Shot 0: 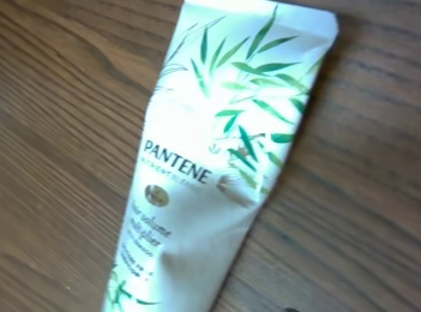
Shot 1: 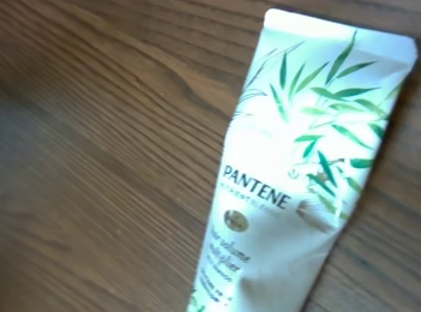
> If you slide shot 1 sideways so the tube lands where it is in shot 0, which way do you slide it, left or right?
left
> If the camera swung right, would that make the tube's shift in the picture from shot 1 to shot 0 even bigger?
yes
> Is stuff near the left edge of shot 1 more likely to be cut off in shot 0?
yes
